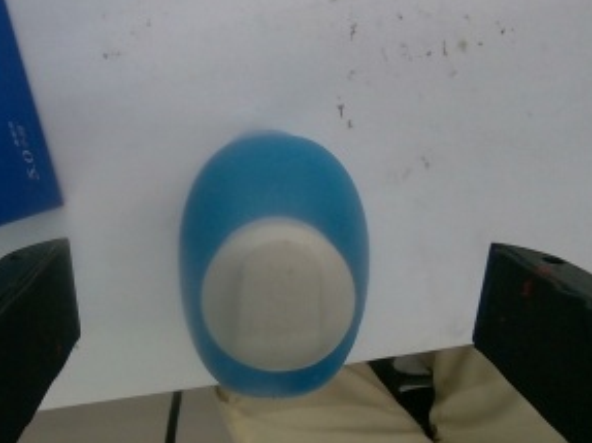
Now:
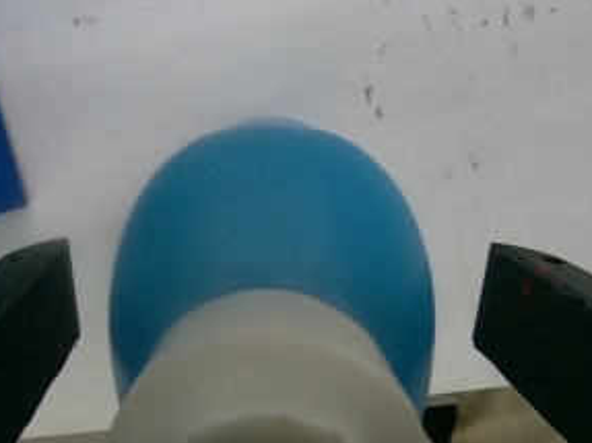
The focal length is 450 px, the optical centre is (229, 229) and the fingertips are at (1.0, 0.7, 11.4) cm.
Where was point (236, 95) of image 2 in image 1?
[235, 112]
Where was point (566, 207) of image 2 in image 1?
[500, 196]
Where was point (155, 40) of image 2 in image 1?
[169, 70]
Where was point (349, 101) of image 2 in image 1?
[326, 116]
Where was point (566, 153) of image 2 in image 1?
[497, 154]
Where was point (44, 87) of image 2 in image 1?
[78, 109]
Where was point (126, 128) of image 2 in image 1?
[147, 141]
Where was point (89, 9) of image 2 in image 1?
[116, 46]
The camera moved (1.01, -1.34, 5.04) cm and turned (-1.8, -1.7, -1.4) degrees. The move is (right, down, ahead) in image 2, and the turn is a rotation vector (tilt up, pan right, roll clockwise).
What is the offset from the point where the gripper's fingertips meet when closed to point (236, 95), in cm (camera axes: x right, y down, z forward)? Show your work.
Same point in image 1: (235, 112)
Lens distortion: small
Without the rotation = (235, 112) rotated by (1.8, 1.7, 1.4) degrees = (252, 97)
Disparity in x = 252 - 236 = 16 px
Pixels from centre = 252 - 229 = 23 px
Depth = (focal length * move right - pixels from centre * move ahead) / disparity = (450 * 1.01 - 23 * 5.04) / 16 = (454.5 - 115.92) / 16 = 338.58 / 16 = 21.2 cm
Right of the camera = (x - centre x) * depth / focal length = (236 - 229) * 21.2 / 450 = 0.3 cm
Down from the camera = (y - centre y) * depth / focal length = (95 - 229) * 21.2 / 450 = -6.3 cm
Offset = (right, down, depth) - fingertips = (0.3, -6.3, 21.2) - (1.0, 0.7, 11.4) = (-0.7, -7.0, 9.8) cm
Between the fingers? no
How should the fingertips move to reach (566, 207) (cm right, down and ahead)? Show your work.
Same point in image 1: (500, 196)
Lens distortion: small
Without the rotation = (500, 196) rotated by (1.8, 1.7, 1.4) degrees = (520, 188)
Disparity in x = 520 - 566 = -46 px
Pixels from centre = 520 - 229 = 291 px
Depth = (focal length * move right - pixels from centre * move ahead) / disparity = (450 * 1.01 - 291 * 5.04) / (-46) = (454.5 - 1466.64) / (-46) = -1012.14 / (-46) = 22.0 cm
Right of the camera ~ 16.6 cm
Down from the camera ~ -1.1 cm
Offset = (right, down, depth) - fingertips = (16.6, -1.1, 22.0) - (1.0, 0.7, 11.4) = (15.6, -1.8, 10.6) cm
Between the fingers? no
